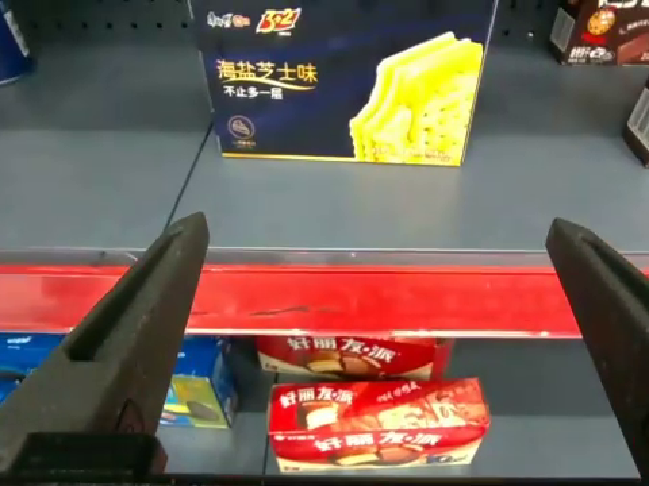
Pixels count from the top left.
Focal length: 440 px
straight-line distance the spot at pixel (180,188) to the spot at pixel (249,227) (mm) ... 62
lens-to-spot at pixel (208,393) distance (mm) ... 525
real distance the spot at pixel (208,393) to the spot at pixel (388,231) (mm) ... 364
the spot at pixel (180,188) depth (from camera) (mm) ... 291
